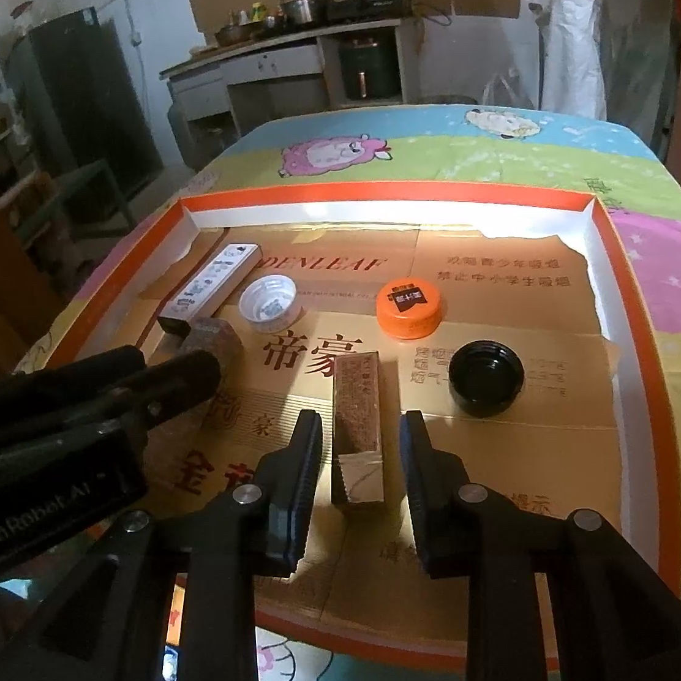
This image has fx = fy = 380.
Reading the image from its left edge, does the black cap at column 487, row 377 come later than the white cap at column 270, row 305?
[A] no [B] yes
[B] yes
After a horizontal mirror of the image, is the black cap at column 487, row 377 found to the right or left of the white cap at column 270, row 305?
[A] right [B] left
[B] left
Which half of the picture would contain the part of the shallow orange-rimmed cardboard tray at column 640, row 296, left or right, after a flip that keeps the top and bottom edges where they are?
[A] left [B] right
[A] left
